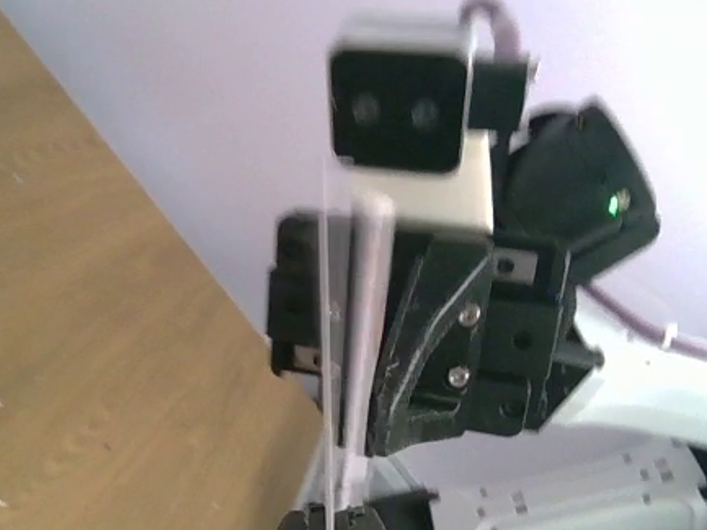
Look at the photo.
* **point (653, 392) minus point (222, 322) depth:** -327 millimetres
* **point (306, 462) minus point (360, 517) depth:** 585 millimetres
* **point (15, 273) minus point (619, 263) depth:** 174 millimetres
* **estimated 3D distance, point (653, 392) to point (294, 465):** 395 millimetres
